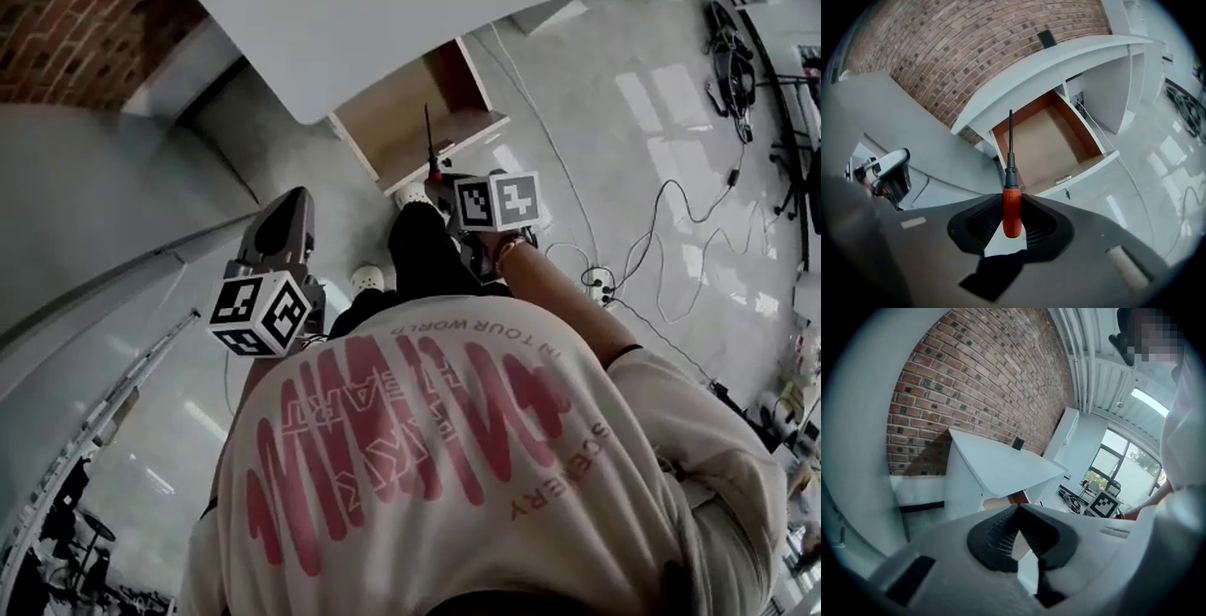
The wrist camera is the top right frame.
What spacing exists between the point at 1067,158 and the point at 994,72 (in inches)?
30.11

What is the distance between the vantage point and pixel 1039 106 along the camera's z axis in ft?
1.222

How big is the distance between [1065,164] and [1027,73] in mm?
323

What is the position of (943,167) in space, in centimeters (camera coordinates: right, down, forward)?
(-42.0, 10.2, 45.8)

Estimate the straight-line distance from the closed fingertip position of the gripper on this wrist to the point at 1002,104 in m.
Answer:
0.219

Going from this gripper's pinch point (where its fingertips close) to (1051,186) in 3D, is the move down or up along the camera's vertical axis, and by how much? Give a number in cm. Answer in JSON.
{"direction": "down", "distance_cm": 4.1}

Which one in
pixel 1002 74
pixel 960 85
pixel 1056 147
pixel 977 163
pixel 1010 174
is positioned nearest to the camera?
pixel 1010 174

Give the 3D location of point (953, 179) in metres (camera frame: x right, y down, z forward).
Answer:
(-0.362, 0.179, 0.474)

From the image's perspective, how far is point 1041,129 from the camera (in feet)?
1.248

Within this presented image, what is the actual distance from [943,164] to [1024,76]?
59.6 cm

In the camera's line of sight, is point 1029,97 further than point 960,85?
No

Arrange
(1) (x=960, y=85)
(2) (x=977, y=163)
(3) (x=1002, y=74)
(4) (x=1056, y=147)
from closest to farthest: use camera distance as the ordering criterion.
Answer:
(4) (x=1056, y=147)
(3) (x=1002, y=74)
(1) (x=960, y=85)
(2) (x=977, y=163)

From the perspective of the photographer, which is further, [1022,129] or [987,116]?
[1022,129]

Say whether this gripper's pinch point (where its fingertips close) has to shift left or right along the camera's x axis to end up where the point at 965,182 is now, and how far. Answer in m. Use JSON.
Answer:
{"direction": "left", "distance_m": 0.314}

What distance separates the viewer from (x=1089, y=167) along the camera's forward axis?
7.14 inches

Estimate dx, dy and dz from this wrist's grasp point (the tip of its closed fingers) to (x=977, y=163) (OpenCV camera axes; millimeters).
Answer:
(-328, 65, 683)

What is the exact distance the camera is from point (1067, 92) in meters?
0.252

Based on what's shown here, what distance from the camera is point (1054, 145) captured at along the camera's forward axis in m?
0.352

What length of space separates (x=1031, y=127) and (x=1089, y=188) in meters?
0.755

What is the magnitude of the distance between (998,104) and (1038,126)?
8.70 inches

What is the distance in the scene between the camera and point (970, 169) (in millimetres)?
663

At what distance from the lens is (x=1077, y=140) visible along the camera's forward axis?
316 mm

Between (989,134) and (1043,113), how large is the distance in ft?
0.848

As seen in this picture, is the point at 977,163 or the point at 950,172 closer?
the point at 950,172

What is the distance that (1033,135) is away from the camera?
0.390 meters

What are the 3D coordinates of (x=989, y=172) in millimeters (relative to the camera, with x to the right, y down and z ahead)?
(-242, 221, 882)

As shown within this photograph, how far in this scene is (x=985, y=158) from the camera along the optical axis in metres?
0.965
